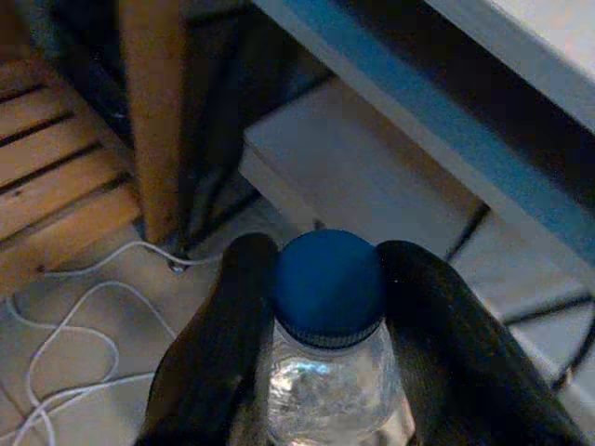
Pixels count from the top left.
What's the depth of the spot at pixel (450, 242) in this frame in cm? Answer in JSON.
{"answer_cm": 47.1}

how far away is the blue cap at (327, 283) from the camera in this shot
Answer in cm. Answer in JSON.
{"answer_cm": 8.7}

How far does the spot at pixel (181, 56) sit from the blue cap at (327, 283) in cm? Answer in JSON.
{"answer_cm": 35.5}

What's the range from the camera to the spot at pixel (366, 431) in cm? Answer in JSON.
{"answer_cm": 11.8}

